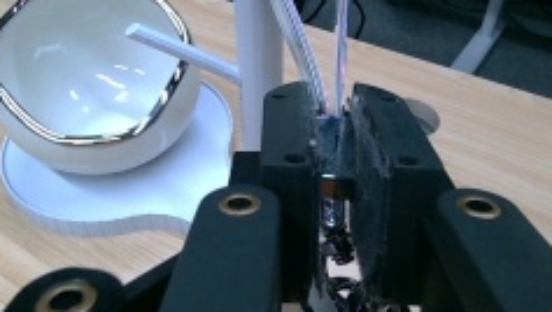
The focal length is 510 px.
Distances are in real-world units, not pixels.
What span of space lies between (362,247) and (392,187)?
1.7 centimetres

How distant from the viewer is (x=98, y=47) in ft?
1.190

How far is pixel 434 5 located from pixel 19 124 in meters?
1.771

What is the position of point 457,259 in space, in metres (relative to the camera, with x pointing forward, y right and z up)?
(0.067, 0.024, -0.013)

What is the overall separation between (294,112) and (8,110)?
254 millimetres

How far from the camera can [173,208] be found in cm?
33.1

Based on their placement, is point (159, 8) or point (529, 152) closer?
point (159, 8)

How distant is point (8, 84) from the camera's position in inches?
12.46

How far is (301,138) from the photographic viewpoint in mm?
88

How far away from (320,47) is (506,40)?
4.669 feet

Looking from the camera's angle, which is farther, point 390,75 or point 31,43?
point 390,75

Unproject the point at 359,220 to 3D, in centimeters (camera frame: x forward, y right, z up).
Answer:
(9.2, 1.5, -1.1)

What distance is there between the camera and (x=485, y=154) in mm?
381

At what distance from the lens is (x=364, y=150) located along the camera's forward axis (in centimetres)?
9.1

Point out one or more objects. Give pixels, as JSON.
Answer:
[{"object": "pale looped strap", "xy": [308, 5]}]

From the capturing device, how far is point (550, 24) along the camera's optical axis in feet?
5.687

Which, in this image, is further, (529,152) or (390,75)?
(390,75)

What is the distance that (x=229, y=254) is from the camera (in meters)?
0.065
